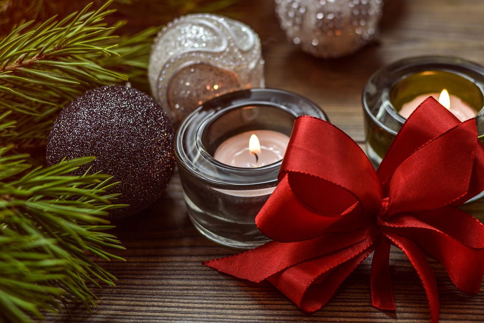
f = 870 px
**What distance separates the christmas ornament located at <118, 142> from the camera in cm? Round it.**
Around 39 cm.

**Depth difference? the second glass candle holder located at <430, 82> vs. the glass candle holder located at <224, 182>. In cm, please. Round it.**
Estimated 6 cm.

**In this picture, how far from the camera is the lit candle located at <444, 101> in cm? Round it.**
Roughly 42 cm from the viewpoint.

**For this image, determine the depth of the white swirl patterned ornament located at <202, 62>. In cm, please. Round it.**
That's 44 cm.

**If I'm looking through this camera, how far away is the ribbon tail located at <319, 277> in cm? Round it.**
Roughly 37 cm from the viewpoint.

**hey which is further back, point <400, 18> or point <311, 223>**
Point <400, 18>, I'd say.

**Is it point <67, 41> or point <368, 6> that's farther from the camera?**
point <368, 6>

